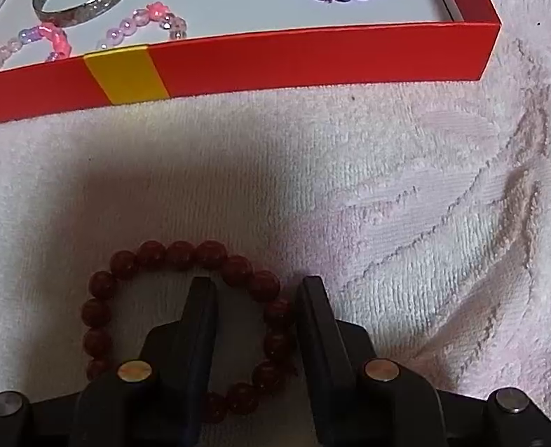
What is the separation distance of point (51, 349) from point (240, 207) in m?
0.079

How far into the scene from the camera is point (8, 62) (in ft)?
0.582

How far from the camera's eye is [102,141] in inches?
6.06

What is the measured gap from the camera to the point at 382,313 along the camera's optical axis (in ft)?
0.392

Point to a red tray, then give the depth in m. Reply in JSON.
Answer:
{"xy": [288, 66], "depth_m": 0.143}

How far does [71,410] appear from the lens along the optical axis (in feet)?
0.237

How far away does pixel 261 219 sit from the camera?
13.5 cm

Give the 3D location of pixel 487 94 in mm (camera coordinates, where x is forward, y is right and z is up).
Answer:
(150, 84, 49)

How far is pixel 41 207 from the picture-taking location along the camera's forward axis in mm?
145

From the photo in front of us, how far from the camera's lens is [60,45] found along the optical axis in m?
0.171

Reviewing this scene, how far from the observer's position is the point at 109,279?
0.127 meters

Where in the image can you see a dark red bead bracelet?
(176, 326)

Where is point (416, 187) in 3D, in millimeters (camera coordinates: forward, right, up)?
(135, 46, 11)

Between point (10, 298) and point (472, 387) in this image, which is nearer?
point (472, 387)

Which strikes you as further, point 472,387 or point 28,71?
point 28,71

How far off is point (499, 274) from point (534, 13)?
14.9cm

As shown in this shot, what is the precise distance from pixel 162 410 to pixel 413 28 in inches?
5.12

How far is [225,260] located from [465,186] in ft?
0.268

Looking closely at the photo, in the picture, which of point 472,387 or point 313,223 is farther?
point 313,223
